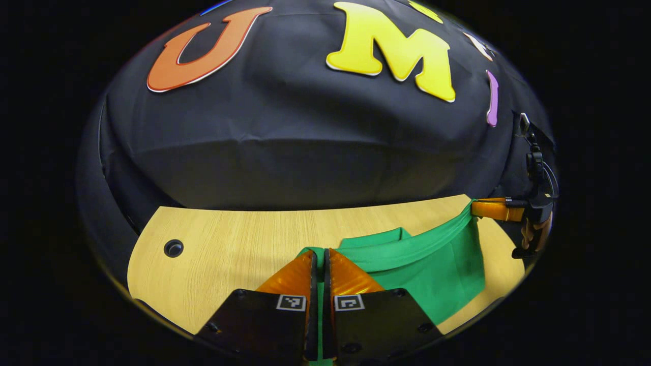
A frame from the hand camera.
<question>Estimate the distance from the camera to the green cotton shirt at x=432, y=269. Use a full sentence.</question>
<answer>The camera's distance to the green cotton shirt at x=432, y=269 comes out to 0.228 m.</answer>
<question>depth of point x=452, y=199
Use a full sentence.</question>
<answer>In this image, the depth of point x=452, y=199 is roughly 0.458 m.</answer>
<question>From where this photo was taken, how far away is the pale wooden table at x=214, y=243? Use a full sentence.</question>
<answer>The camera is separated from the pale wooden table at x=214, y=243 by 0.237 m.</answer>
<question>checking depth order, point x=305, y=64 or point x=428, y=87 nearer the camera? Use a full sentence.</question>
<answer>Comparing point x=305, y=64 with point x=428, y=87, the nearer to the camera is point x=305, y=64.</answer>
<question>Kindly provide the distance between the green cotton shirt at x=432, y=269 and the pale wooden table at x=214, y=243. Use a full sentence.</question>
<answer>The straight-line distance between the green cotton shirt at x=432, y=269 and the pale wooden table at x=214, y=243 is 0.425 m.</answer>
